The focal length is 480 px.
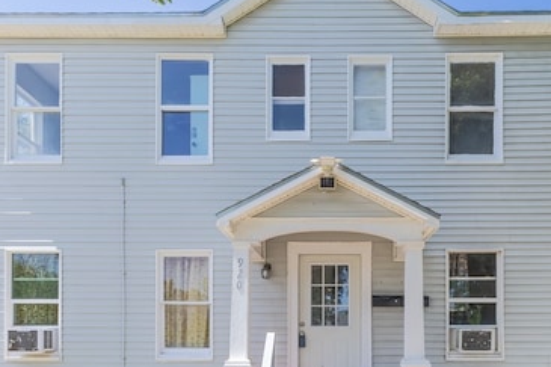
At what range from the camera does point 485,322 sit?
264 inches

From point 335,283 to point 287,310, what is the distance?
0.84m

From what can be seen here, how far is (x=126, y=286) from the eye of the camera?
7053mm

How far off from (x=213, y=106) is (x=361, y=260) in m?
3.20

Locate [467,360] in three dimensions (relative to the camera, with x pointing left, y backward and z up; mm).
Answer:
(-2787, -6572, -2561)

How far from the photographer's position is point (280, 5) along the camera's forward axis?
7.50 meters

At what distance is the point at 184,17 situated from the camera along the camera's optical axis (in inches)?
289

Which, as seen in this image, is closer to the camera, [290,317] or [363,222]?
[363,222]

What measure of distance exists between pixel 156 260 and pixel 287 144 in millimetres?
2600

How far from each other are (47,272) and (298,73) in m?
4.81

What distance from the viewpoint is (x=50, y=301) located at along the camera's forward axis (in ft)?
23.3

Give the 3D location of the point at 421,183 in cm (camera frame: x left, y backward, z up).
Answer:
(-217, -696, -1)

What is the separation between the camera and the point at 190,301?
7057 mm

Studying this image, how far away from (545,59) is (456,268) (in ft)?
11.1

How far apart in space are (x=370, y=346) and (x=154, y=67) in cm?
528

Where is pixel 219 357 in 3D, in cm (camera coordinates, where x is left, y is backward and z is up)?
(80, -679, -253)

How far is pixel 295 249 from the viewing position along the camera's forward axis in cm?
711

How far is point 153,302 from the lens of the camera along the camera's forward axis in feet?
23.0

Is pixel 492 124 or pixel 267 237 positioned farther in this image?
pixel 492 124

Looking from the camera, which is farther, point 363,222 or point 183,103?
point 183,103

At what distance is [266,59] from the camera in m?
7.39
